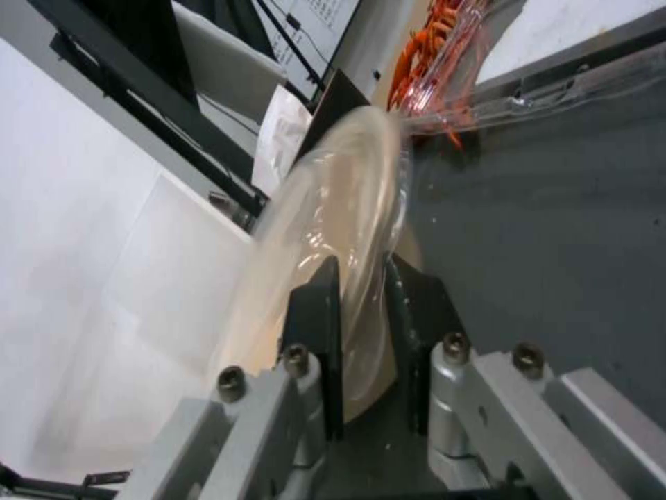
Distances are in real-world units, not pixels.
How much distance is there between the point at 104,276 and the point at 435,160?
1.632 ft

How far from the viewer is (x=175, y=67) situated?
2.906 ft

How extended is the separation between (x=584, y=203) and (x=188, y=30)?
3.741ft

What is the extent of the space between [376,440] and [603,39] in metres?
0.156

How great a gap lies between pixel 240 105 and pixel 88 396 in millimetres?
1047

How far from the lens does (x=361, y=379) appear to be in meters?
0.148

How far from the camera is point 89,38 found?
0.596 metres

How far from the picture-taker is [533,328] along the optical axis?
0.388 ft

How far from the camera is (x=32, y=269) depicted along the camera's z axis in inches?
18.81

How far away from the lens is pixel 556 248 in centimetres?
12.3

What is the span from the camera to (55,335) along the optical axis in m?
0.488

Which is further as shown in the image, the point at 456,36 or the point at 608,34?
the point at 456,36

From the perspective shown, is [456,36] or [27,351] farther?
[27,351]

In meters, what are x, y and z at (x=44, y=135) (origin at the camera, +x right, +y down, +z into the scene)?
(-0.408, -0.125, 0.477)

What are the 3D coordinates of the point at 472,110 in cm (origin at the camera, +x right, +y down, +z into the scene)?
(7.4, -5.6, 17.6)

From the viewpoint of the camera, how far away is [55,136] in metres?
0.480

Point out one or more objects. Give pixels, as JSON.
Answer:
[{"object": "bowl", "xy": [334, 209]}]

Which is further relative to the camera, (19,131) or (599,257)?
(19,131)
